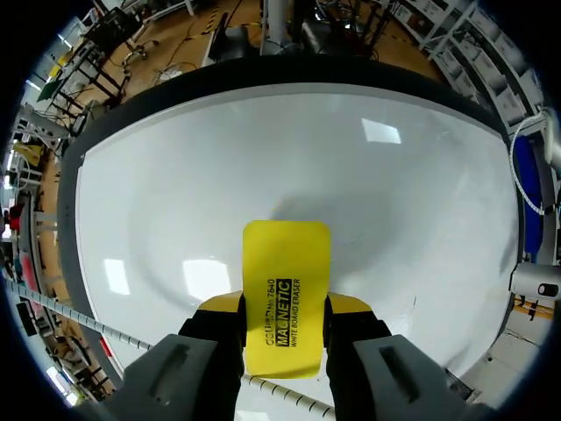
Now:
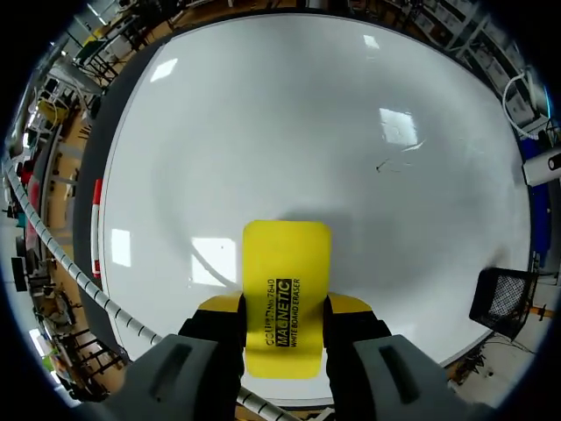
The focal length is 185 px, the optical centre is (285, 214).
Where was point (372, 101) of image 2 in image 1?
hidden
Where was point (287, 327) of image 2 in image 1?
moved
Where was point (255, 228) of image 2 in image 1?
moved
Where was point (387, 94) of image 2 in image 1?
hidden
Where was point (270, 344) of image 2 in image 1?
moved
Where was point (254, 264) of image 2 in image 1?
moved
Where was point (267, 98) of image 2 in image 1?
hidden
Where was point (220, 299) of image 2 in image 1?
on the gripper
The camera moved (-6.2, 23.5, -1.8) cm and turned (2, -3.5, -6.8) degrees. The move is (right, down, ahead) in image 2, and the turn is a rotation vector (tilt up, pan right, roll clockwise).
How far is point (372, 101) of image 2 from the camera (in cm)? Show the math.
In image 1: hidden, so can't triangulate
Estimated depth: about 15.6 cm
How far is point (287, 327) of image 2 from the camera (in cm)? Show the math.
In image 1: it moved, so can't triangulate
Estimated depth: about 8.5 cm
